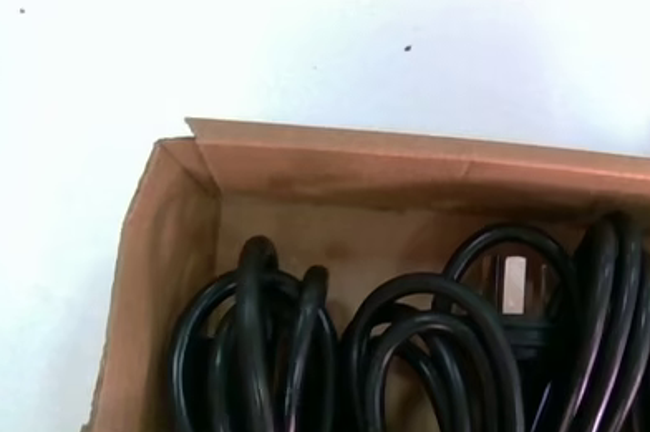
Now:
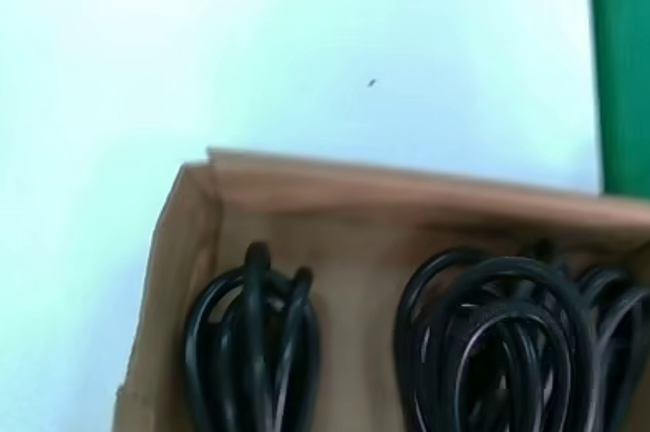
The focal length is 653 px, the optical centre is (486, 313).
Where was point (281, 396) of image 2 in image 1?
[290, 426]
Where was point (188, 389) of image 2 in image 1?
[174, 423]
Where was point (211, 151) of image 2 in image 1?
[192, 123]
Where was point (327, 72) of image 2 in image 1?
[342, 27]
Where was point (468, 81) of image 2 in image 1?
[512, 33]
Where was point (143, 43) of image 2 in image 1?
[121, 0]
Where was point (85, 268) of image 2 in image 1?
[59, 274]
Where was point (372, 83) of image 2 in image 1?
[396, 39]
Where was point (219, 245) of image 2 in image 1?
[217, 241]
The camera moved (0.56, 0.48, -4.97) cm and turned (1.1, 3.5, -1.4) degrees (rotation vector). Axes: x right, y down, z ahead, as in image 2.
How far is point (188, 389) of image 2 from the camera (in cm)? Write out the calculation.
In image 1: (174, 423)
Lens distortion: small
Without the rotation = (174, 423) rotated by (-1.1, -3.5, 1.4) degrees = (119, 431)
Parallax in x = 119 - 188 = -69 px
Pixels from centre = 119 - 486 = -367 px
Depth = (focal length × move right - pixels from centre × move ahead) / parallax = (653 × 0.56 - (-367) × (-4.97)) / (-69) = (365.68 - 1823.99) / (-69) = -1458.31 / (-69) = 21.1 cm
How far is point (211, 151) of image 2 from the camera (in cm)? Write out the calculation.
In image 1: (192, 123)
Lens distortion: small
Without the rotation = (192, 123) rotated by (-1.1, -3.5, 1.4) degrees = (149, 123)
Parallax in x = 149 - 211 = -62 px
Pixels from centre = 149 - 486 = -337 px
Depth = (focal length × move right - pixels from centre × move ahead) / parallax = (653 × 0.56 - (-337) × (-4.97)) / (-62) = (365.68 - 1674.89) / (-62) = -1309.21 / (-62) = 21.1 cm
